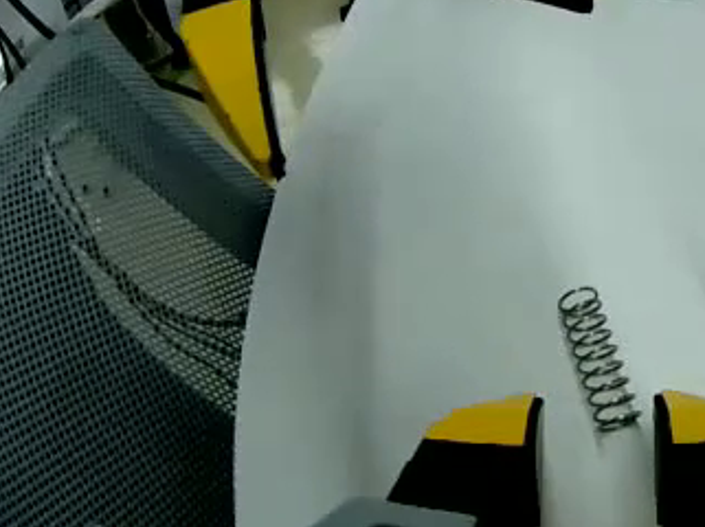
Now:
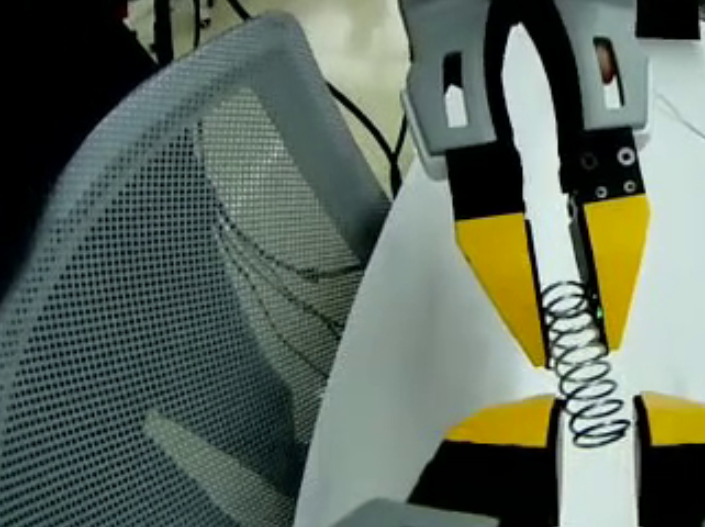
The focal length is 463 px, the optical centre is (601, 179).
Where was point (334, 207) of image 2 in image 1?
[212, 220]
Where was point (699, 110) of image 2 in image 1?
out of view
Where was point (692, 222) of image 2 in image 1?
[654, 74]
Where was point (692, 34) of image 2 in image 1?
out of view
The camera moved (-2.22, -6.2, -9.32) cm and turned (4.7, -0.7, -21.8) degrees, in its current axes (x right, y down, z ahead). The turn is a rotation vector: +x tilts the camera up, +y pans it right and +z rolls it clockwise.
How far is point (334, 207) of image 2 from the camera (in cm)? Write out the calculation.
Match in image 1: (212, 220)
Lens distortion: too large to triangulate
Depth by eye ≈ 28.4 cm
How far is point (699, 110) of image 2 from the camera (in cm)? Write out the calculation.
Match in image 1: out of view, so can't triangulate
Depth by eye ≈ 52.2 cm
